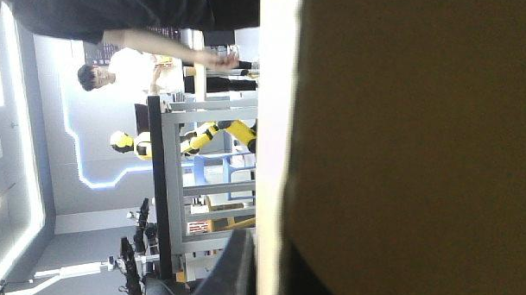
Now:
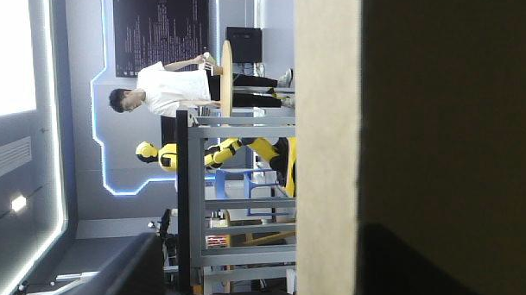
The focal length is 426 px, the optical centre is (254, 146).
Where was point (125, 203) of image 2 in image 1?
[104, 195]
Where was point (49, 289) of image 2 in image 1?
[28, 287]
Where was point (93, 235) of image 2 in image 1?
[72, 230]
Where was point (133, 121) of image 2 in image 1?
[106, 113]
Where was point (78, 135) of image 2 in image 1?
[49, 129]
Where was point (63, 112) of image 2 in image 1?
[32, 106]
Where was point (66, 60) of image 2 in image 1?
[31, 52]
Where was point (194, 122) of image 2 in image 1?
[168, 107]
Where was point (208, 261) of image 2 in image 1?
[190, 248]
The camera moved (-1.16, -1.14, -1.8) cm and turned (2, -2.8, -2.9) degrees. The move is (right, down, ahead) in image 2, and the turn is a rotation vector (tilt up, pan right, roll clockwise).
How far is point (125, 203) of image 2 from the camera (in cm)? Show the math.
In image 1: (104, 195)
Lens distortion: small
Corrected for the turn = (104, 195) rotated by (-2, 2.8, 2.9) degrees = (124, 202)
Shift in x = 124 - 125 = -1 px, too small to triangulate
Estimated depth ≈ 562.6 cm
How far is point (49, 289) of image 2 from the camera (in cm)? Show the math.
In image 1: (28, 287)
Lens distortion: small
Corrected for the turn = (28, 287) rotated by (-2, 2.8, 2.9) degrees = (45, 289)
Shift in x = 45 - 49 = -4 px, too small to triangulate
Estimated depth ≈ 241.6 cm
